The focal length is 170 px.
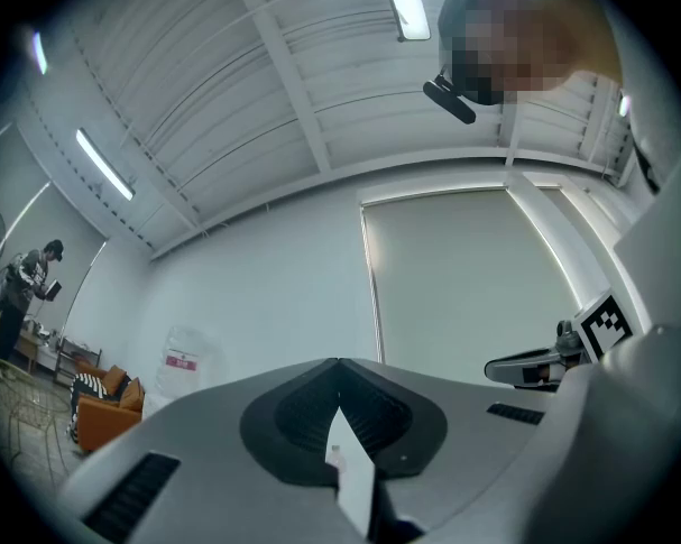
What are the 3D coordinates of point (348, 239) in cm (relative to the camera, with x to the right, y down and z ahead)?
(5.3, -22.2, 113.6)

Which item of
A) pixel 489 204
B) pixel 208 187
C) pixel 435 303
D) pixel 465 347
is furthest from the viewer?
pixel 208 187

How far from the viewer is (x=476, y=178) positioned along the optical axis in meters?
1.25

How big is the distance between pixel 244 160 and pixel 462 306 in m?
2.27

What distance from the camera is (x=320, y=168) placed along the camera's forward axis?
1.41 metres

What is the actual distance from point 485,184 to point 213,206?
3180mm

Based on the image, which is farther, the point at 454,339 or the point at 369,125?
the point at 369,125

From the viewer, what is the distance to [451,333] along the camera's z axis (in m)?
0.79

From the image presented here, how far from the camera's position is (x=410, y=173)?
4.670 feet

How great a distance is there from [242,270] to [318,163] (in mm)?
1146

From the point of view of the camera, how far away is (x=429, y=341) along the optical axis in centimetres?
81.2

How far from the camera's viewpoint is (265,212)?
1762 millimetres

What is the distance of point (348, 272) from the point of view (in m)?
0.98

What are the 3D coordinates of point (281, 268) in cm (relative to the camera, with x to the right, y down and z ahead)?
(-42.5, -2.5, 117.2)

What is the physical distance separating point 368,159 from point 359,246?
0.93 metres

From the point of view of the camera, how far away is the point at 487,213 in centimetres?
115.0

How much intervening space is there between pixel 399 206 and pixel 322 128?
1014mm

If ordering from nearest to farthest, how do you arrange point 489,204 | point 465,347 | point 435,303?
point 465,347, point 435,303, point 489,204

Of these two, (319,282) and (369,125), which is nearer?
(319,282)

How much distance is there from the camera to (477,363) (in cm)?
66.4

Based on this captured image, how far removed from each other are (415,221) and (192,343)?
1.89 metres

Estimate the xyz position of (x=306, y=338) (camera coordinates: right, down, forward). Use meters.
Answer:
(-0.174, 0.341, 0.827)

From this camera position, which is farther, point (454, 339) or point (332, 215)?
point (332, 215)
